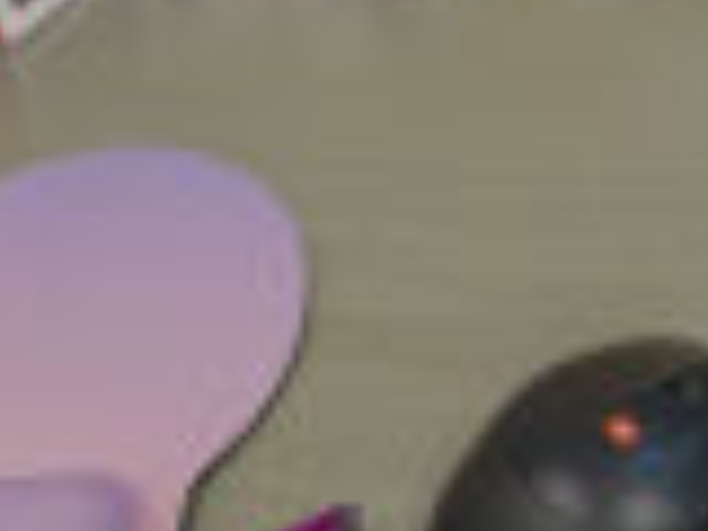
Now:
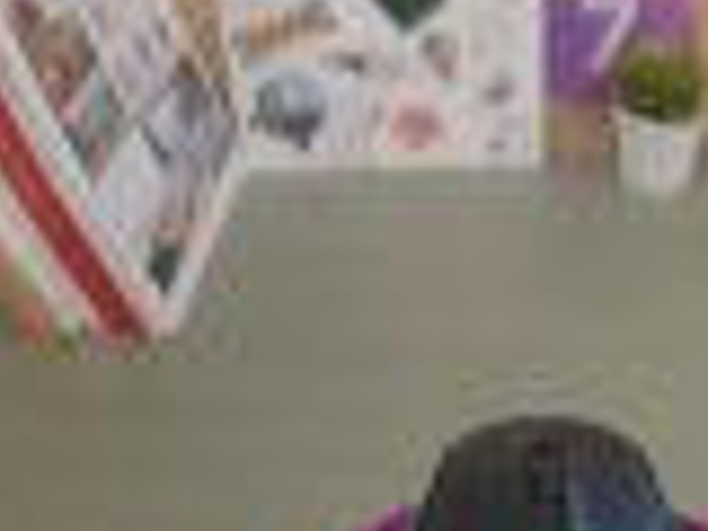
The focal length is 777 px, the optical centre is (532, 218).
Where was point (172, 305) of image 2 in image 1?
[23, 17]
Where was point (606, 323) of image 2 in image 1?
[334, 18]
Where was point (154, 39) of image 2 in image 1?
out of view
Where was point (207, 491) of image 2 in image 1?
out of view
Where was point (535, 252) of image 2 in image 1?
out of view
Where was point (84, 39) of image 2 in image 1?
out of view
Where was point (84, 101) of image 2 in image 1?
out of view
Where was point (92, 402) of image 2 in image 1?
out of view
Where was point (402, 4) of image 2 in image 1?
out of view
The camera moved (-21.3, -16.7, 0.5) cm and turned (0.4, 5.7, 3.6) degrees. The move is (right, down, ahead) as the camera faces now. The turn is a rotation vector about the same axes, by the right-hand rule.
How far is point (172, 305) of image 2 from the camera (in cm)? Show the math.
Same point in image 1: (23, 17)
Lens distortion: too large to triangulate
Depth by eye ~ 41.3 cm
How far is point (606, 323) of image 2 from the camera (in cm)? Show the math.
Same point in image 1: (334, 18)
Lens distortion: too large to triangulate
Depth by eye ~ 42.9 cm
